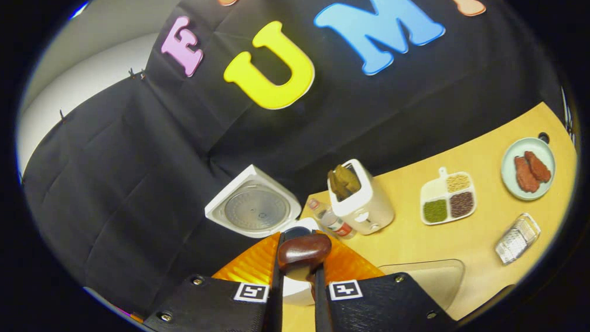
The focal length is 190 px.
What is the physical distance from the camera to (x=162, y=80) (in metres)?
0.605

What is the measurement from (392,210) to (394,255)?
0.482 feet

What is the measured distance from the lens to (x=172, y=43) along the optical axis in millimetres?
504

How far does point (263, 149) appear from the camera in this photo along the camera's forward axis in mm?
794

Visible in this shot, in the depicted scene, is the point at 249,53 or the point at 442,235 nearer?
the point at 442,235

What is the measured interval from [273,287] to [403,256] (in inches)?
17.19

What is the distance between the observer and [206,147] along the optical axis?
32.06 inches

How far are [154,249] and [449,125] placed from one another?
1.610m

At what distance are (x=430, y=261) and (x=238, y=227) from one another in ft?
1.699

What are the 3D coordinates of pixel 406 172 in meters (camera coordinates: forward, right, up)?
(0.553, 0.371, -0.032)

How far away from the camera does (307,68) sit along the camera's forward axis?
0.519 meters

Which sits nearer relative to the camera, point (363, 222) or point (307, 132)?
point (363, 222)

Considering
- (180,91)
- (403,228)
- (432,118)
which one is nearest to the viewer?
(403,228)

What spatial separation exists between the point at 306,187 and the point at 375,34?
77.0 cm

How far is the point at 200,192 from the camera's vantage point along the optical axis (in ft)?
3.157

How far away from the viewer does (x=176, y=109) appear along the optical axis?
0.693m

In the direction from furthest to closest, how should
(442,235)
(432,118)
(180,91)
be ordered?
(180,91), (432,118), (442,235)

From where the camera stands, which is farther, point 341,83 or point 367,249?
point 341,83

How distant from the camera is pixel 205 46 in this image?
520 millimetres

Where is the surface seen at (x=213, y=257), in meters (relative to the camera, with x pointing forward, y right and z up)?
(1.076, -0.560, -0.732)

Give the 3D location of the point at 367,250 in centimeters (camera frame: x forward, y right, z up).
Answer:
(45.0, 20.0, -27.2)

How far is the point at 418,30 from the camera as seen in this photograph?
0.301 meters

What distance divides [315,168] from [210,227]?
84.4 cm
